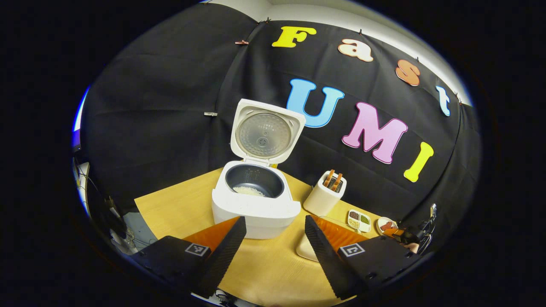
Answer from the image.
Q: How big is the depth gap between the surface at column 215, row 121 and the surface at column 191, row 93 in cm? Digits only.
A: 24.8
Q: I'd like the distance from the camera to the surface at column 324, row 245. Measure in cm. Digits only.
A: 8.2
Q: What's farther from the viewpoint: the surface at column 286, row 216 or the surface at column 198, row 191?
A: surface at column 198, row 191
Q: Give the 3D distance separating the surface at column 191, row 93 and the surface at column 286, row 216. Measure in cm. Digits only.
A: 92.1
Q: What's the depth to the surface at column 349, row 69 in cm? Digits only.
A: 53.6
